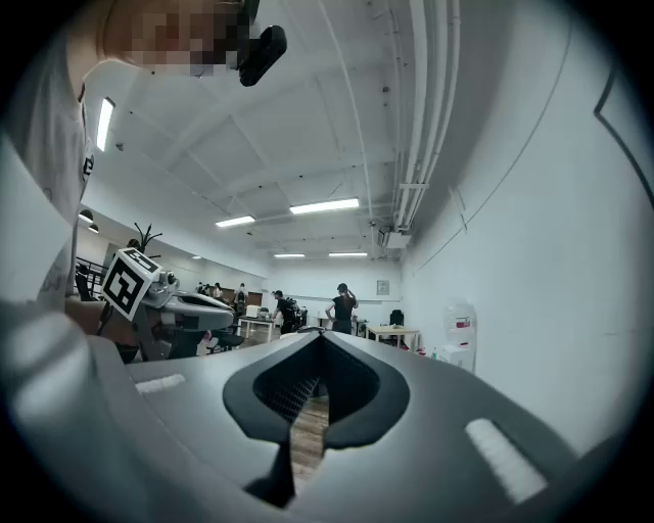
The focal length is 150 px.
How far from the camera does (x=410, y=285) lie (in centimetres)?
396.5

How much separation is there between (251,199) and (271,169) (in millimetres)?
1203

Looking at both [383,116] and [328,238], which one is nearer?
[383,116]

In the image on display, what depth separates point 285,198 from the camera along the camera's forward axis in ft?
11.269

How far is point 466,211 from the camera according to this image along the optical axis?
4.282 ft

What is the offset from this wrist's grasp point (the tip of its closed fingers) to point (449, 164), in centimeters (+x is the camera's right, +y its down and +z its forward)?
(159.9, -123.1, 139.2)

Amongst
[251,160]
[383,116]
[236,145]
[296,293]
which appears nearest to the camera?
[383,116]

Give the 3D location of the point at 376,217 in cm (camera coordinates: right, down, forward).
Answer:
(117.3, -90.3, 337.9)

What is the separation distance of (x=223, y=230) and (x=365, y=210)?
14.302 feet

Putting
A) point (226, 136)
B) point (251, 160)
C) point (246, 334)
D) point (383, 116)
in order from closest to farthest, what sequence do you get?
point (383, 116), point (226, 136), point (251, 160), point (246, 334)

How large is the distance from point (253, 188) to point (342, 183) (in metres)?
1.963

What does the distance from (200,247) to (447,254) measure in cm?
568.5

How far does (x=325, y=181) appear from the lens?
289.6 centimetres

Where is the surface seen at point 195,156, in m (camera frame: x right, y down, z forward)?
(-2.514, -1.941, 2.163)

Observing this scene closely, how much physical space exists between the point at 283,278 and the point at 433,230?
5460mm

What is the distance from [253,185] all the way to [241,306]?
382.2 cm

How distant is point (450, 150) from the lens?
1.385 meters

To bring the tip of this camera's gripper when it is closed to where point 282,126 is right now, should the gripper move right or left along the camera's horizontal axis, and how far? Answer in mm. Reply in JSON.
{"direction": "left", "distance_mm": 623}

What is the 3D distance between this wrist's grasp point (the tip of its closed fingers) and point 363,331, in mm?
4711

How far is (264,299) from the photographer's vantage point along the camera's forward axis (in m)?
5.483

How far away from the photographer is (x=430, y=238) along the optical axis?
96.40 inches

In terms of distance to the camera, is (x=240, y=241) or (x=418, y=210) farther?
(x=240, y=241)

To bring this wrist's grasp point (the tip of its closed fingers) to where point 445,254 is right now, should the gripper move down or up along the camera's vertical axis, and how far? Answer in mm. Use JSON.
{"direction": "up", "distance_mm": 78}

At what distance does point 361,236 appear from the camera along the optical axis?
470.8cm

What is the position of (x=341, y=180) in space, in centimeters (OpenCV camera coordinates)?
(32.6, -149.2, 283.8)

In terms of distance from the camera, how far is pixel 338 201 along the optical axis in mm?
2296

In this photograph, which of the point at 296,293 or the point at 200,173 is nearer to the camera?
the point at 200,173
